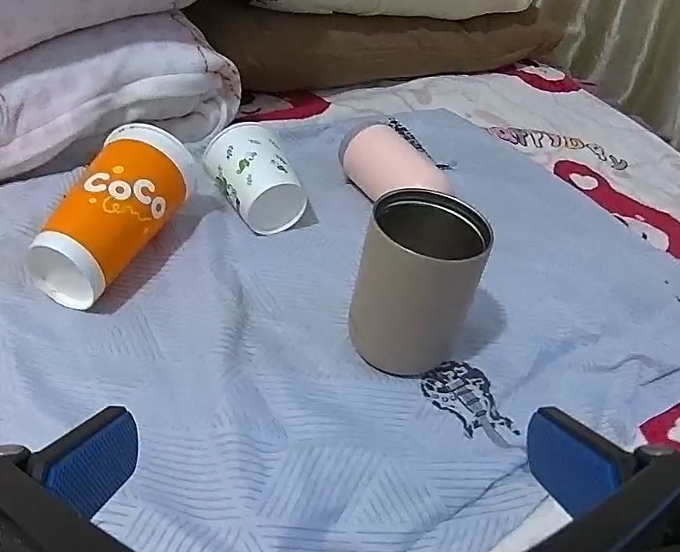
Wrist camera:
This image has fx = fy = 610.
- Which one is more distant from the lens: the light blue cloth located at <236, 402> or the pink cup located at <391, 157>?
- The pink cup.
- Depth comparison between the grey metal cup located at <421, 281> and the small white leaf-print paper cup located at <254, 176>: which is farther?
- The small white leaf-print paper cup.
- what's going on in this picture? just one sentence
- a gripper with blue pads faces four cups on a light blue cloth, an orange coco one, a white leaf-print one, a pink one and a grey-brown one, with pillows and folded bedding behind them.
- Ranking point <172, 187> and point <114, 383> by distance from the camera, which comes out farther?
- Point <172, 187>.
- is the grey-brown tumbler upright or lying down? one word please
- upright
